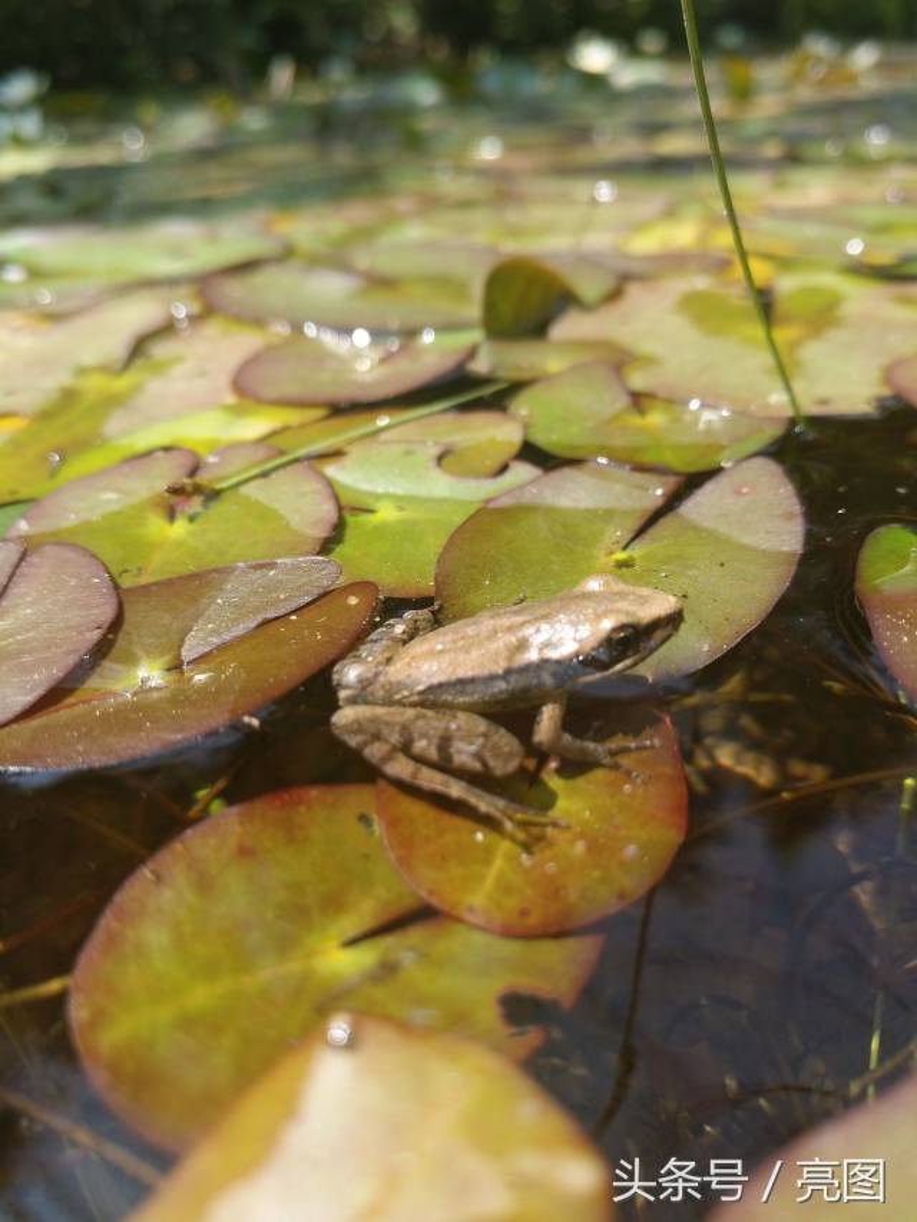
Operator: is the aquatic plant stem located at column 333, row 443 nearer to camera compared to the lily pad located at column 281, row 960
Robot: no
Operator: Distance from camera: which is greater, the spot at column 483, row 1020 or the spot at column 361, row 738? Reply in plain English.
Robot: Of the spot at column 483, row 1020 and the spot at column 361, row 738, the one farther from the camera is the spot at column 361, row 738.
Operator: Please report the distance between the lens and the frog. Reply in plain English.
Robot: Seen from the camera, the frog lies at a depth of 0.148 m.
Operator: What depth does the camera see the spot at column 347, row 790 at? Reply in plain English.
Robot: The camera sees the spot at column 347, row 790 at a depth of 0.137 m.
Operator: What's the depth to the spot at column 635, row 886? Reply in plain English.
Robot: The distance between the lens and the spot at column 635, row 886 is 0.127 m.
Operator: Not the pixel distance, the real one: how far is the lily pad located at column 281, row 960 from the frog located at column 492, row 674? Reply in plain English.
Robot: The distance from the lily pad located at column 281, row 960 to the frog located at column 492, row 674 is 0.040 m.
